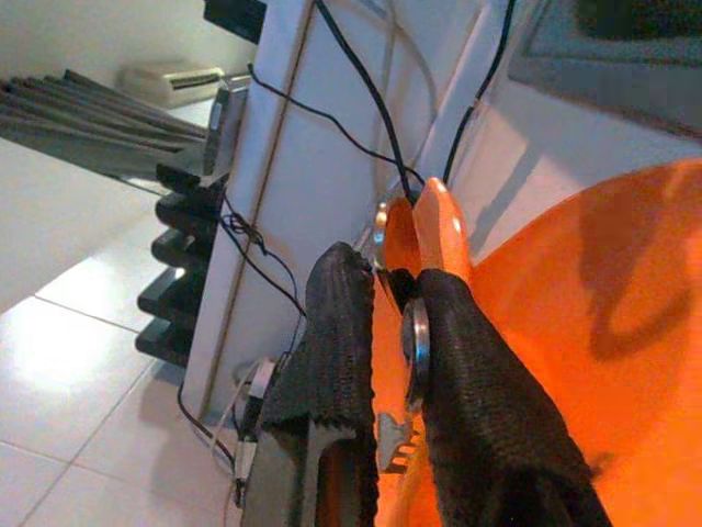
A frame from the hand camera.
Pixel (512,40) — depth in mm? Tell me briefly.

414 mm from the camera.

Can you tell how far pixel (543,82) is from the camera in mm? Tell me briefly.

Depth: 305 mm.

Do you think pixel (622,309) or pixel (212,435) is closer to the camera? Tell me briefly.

Pixel (622,309).

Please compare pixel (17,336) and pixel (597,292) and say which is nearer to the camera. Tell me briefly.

Pixel (597,292), I think.

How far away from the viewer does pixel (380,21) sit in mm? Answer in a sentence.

That's 432 mm.

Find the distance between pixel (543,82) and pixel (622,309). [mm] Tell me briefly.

215 mm

